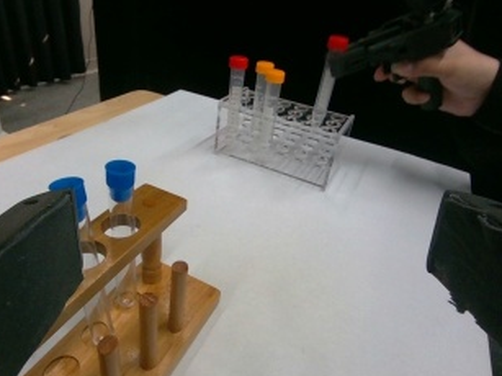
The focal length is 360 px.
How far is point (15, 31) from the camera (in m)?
2.056
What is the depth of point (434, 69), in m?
0.384
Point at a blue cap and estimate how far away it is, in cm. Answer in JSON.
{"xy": [120, 167], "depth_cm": 19.3}
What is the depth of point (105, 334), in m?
0.220
